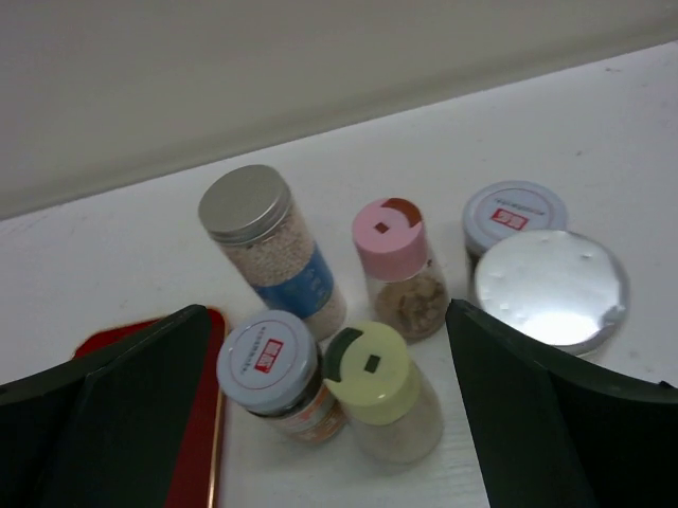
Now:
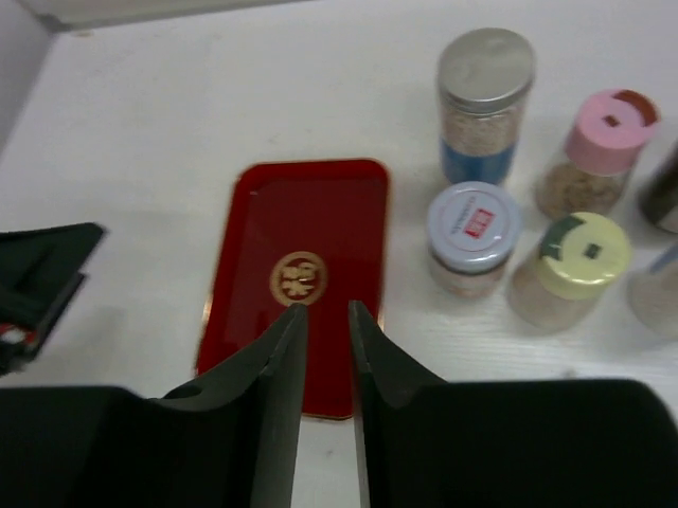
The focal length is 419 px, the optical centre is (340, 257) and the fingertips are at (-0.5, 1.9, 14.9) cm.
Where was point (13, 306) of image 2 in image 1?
out of view
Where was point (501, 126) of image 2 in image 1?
[273, 250]
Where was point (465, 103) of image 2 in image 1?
[228, 235]
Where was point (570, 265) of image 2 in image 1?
[350, 384]
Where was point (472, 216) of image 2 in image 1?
[262, 349]
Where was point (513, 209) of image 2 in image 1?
[301, 332]
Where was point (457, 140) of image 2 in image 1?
[244, 272]
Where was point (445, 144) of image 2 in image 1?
[245, 279]
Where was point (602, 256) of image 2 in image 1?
[380, 367]
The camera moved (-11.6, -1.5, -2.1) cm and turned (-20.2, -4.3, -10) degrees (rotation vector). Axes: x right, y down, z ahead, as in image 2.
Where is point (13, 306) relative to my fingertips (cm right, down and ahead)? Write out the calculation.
Match in image 1: out of view, so can't triangulate
Depth ~ 23.3 cm
Right of the camera ~ -18.6 cm
Down from the camera ~ 2.8 cm
Offset = (right, down, depth) - fingertips = (-18.6, 2.8, 23.3) - (-0.5, 1.9, 14.9) = (-18.1, 0.9, 8.4) cm
Between the fingers? no
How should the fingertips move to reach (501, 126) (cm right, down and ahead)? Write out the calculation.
Match in image 1: (273, 250)
Lens distortion: small
Without the rotation = (273, 250) rotated by (20.2, 4.3, 10) degrees = (317, 86)
Parallax in x = 317 - 501 = -184 px
Pixels from centre = 317 - 340 = -23 px
Depth = (focal length * move right - pixels from centre * move ahead) / parallax = (419 * (-11.6) - (-23) * (-2.1)) / (-184) = (-4860.4 - 48.3) / (-184) = -4908.7 / (-184) = 26.7 cm
Right of the camera ~ 10.4 cm
Down from the camera ~ -8.5 cm
Offset = (right, down, depth) - fingertips = (10.4, -8.5, 26.7) - (-0.5, 1.9, 14.9) = (10.9, -10.4, 11.8) cm
Between the fingers? no
